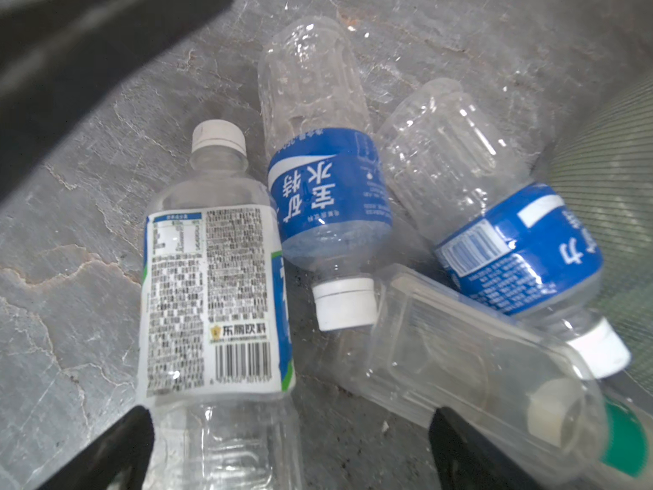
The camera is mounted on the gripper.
<question>Is the white cap located at (343,299) positioned right of where the gripper is?</question>
<answer>Yes.</answer>
<question>Reply with right or left: which side of the white printed label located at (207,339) is the blue-labelled bottle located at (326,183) on in the image?</question>
<answer>Right.</answer>
<question>Down or up in the picture: which way must the blue-labelled bottle go to end up at the white printed label?</question>
<answer>Down.</answer>
<question>Picture the gripper moving 4cm forward the way it points: would its fingertips end up past the blue-labelled bottle?</question>
<answer>No.</answer>
<question>On screen, relative to the white cap located at (343,299), is the blue-labelled bottle up or down?</question>
<answer>Up.</answer>
